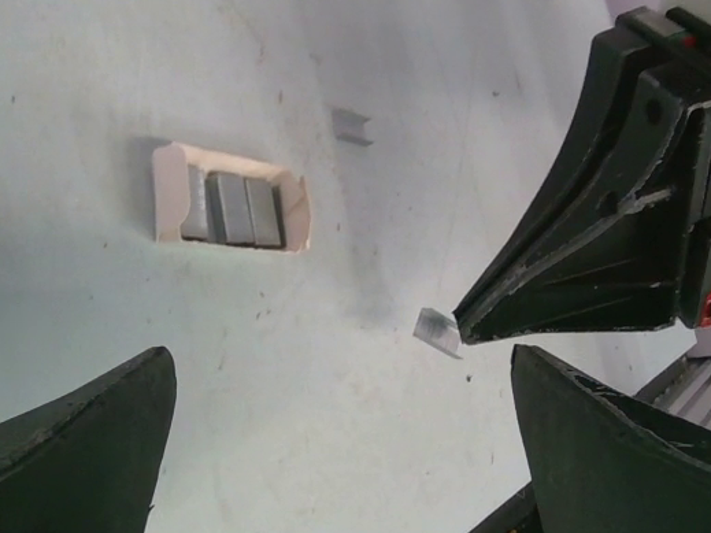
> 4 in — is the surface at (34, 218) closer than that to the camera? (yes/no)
no
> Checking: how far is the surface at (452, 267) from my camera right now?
approx. 333 mm
